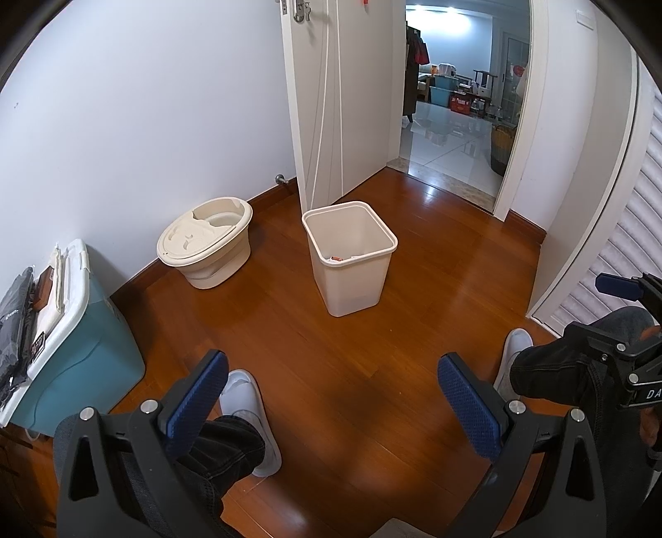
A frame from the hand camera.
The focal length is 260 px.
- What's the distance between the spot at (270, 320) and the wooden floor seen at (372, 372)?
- 0.346 m
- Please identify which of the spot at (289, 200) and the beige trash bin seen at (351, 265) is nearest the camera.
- the beige trash bin seen at (351, 265)
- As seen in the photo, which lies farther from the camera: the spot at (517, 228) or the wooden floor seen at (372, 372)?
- the spot at (517, 228)
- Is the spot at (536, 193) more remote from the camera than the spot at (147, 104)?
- yes
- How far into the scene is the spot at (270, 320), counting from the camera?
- 0.779 m
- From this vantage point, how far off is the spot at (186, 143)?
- 0.732 m
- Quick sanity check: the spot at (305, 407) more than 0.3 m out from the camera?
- yes
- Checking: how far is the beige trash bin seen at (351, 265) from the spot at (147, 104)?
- 0.857 m
